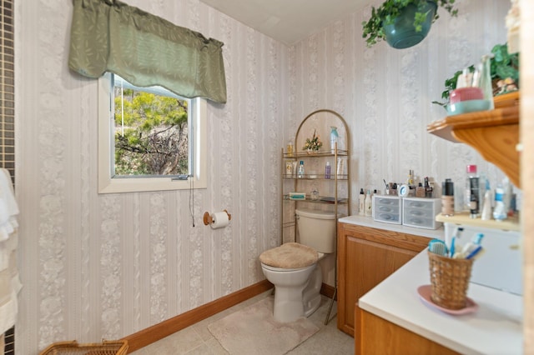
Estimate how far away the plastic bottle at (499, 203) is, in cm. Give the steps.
Opposite edges: (497, 187), (500, 220)
Physical span: about 11.1 cm
Span in pixels = sqrt((500 - 497)^2 + (220 - 187)^2) = 33 px
Focal length: about 240 px
Depth = focal length * physical span / span in pixels = 240 * 11.1 / 33 = 80.7 cm
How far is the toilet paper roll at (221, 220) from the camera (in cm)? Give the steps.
Opposite edges: (212, 219), (230, 219)
Physical span: about 15.3 cm
Span in pixels = 230 - 212 = 18 px
Depth = focal length * physical span / span in pixels = 240 * 15.3 / 18 = 204.0 cm
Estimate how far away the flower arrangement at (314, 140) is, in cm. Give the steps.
Opposite edges: (314, 130), (314, 151)
Physical span: about 21.0 cm
Span in pixels = 151 - 130 = 21 px
Depth = focal length * physical span / span in pixels = 240 * 21.0 / 21 = 240.0 cm
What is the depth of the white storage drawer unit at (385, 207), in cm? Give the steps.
Opposite edges: (372, 209), (402, 209)
Physical span: about 21.2 cm
Span in pixels = 402 - 372 = 30 px
Depth = focal length * physical span / span in pixels = 240 * 21.2 / 30 = 169.6 cm
